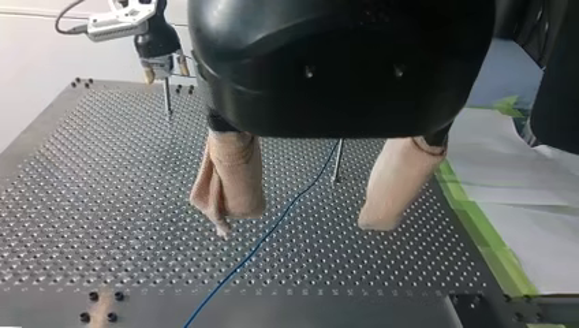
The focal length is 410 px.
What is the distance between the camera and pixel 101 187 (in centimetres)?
67.7

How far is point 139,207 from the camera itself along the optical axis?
64.6cm

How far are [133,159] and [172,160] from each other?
2.73 inches

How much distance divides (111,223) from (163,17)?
1.108 feet

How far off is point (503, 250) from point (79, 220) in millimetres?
635

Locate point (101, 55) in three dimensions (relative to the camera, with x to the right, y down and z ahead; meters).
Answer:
(-0.617, -0.390, 1.336)

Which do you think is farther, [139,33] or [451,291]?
[139,33]

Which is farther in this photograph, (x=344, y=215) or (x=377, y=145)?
(x=377, y=145)

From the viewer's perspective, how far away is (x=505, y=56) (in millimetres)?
1353

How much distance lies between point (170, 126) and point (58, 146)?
0.687 ft

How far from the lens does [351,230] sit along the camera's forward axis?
2.117 feet

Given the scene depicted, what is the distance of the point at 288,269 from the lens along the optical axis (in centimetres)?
56.4

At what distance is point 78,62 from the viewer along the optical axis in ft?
4.416

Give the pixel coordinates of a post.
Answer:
[339,160]

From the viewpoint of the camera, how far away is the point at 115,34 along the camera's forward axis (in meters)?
0.607

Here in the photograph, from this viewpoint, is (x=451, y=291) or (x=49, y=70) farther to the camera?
(x=49, y=70)

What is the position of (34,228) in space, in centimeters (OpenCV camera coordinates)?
(-36.5, 7.3, 58.6)

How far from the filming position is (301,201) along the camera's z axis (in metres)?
0.694
